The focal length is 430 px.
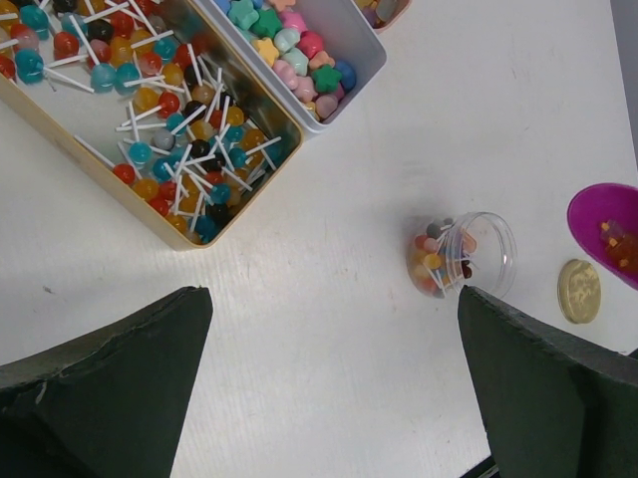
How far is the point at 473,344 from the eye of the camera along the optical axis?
130mm

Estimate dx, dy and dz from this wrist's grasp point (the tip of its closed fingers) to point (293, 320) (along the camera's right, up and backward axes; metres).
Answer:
(-0.025, -0.045, -0.198)

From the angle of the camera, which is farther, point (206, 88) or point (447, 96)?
point (447, 96)

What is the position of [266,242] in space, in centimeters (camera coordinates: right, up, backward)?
(-4.1, -0.3, -34.1)

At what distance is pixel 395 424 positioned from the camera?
392 mm

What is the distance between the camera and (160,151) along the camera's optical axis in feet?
0.963

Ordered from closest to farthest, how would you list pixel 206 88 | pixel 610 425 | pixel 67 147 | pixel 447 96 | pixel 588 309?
pixel 610 425, pixel 67 147, pixel 206 88, pixel 447 96, pixel 588 309

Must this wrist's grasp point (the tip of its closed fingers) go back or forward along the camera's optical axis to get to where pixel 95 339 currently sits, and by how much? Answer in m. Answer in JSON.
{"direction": "back", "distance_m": 0.052}

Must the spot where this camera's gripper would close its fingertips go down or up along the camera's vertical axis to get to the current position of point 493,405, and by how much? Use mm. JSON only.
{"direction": "down", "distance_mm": 25}

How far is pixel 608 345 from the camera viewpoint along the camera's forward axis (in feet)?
1.933

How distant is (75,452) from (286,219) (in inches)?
11.01

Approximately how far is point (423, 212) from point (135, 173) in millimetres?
263

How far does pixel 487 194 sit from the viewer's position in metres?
0.476

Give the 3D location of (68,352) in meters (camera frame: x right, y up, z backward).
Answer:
(-0.051, -0.023, -0.089)

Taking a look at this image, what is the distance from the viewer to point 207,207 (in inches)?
12.03

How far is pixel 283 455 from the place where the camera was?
0.334 meters

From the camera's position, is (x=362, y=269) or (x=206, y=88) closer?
(x=206, y=88)

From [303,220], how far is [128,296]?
143mm

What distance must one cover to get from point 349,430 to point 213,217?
21.3 cm

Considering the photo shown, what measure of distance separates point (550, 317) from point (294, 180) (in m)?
0.379

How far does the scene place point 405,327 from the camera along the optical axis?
0.405 meters

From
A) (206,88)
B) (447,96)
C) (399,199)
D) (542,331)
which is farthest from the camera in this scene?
(447,96)

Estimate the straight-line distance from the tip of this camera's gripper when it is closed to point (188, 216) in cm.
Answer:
18.2

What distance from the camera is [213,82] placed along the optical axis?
1.029 feet

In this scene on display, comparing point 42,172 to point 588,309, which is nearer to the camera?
point 42,172

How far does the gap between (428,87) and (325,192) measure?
17.3cm

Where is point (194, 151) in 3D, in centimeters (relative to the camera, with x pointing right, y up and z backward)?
(-8.5, 6.0, -30.2)
